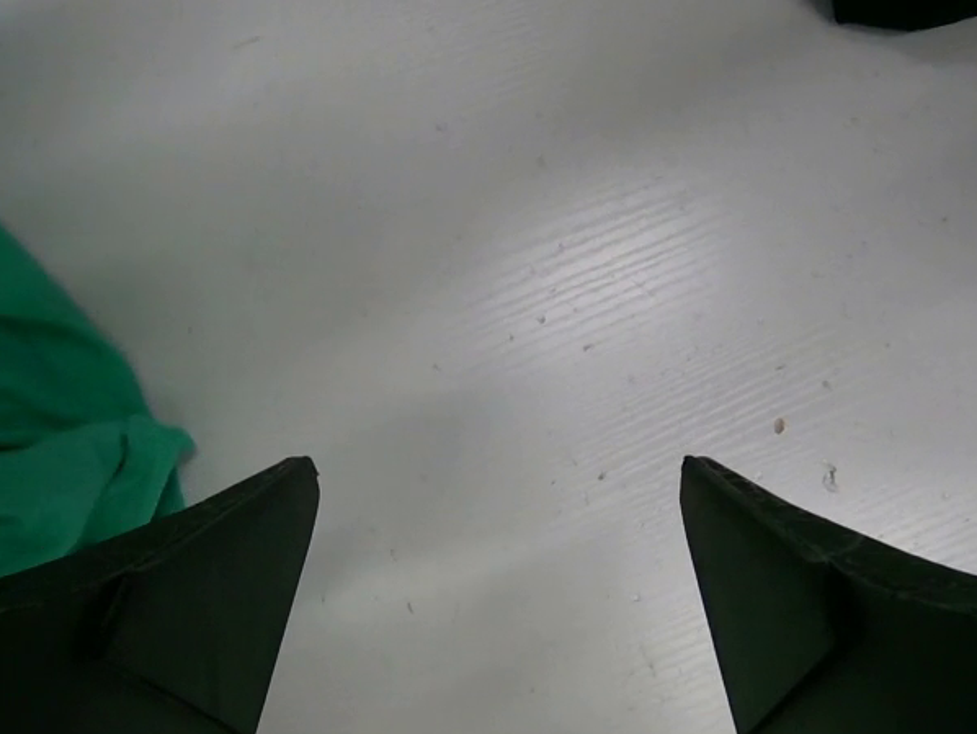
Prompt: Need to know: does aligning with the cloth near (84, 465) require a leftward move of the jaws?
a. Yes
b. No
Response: a

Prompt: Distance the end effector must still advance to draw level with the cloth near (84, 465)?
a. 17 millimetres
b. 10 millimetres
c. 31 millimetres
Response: c

